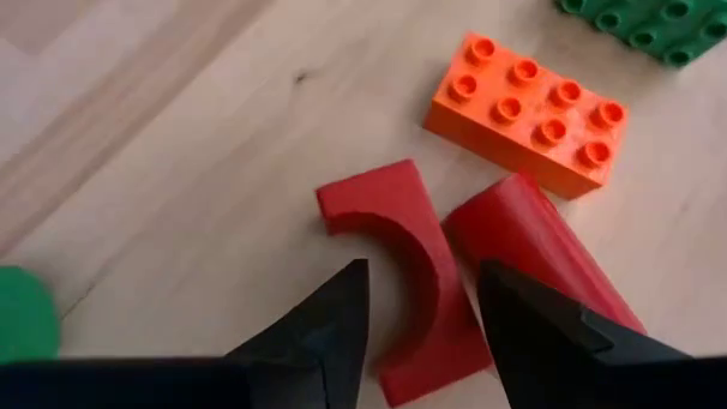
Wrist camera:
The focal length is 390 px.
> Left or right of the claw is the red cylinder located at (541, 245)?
Easy: right.
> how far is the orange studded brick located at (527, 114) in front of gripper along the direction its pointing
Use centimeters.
Roughly 4 centimeters ahead of the tips.
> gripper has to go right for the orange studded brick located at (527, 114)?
Yes.
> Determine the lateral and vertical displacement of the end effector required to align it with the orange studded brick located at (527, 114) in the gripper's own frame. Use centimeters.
Go 4 centimeters to the right and 4 centimeters up.
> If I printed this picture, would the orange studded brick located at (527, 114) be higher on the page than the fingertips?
Yes.
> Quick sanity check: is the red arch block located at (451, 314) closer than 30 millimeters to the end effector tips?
Yes.
